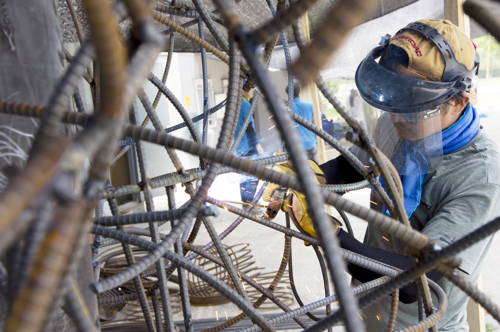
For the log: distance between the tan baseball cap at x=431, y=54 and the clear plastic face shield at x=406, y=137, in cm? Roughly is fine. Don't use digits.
Twenty-two centimetres

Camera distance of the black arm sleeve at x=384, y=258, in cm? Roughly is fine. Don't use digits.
One hundred three centimetres

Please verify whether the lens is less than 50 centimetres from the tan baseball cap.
No

